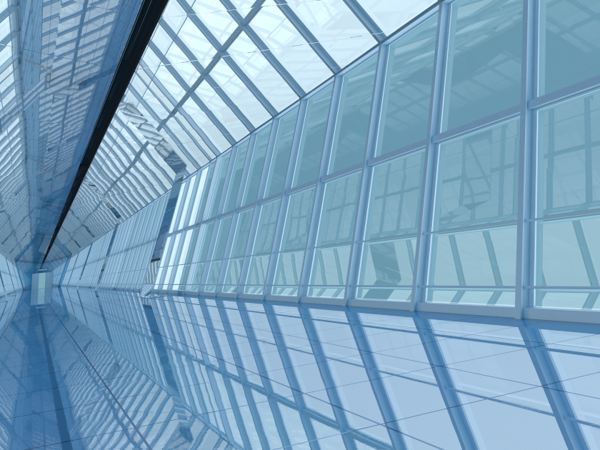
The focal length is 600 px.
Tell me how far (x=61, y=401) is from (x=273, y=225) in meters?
28.0

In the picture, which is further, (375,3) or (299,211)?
(299,211)

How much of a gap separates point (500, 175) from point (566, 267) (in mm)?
8425

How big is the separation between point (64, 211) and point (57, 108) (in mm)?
18483

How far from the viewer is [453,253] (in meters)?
41.3

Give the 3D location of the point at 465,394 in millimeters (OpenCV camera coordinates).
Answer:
(911, 891, 3694)

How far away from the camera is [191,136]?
15.8 metres

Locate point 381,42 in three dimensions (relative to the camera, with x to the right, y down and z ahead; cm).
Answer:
(151, -332, 1087)

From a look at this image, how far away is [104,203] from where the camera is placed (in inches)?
1114

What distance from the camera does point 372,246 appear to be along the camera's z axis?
3618cm

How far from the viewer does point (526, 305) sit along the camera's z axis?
6.59 m

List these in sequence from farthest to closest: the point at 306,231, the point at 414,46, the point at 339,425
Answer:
the point at 414,46
the point at 306,231
the point at 339,425

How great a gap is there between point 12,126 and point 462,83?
38671 mm

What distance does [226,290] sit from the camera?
32.7 meters

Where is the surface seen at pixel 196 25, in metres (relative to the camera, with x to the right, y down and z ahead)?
(-1.31, -2.43, 7.27)

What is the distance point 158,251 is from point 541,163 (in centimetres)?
3471

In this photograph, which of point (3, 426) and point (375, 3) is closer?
point (3, 426)

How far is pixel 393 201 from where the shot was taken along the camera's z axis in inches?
1512

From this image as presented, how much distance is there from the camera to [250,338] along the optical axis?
7.36 metres

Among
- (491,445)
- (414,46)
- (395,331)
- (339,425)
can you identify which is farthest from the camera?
(414,46)

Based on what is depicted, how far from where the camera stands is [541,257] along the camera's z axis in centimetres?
4603

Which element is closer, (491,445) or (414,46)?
(491,445)

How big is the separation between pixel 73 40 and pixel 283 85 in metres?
5.58
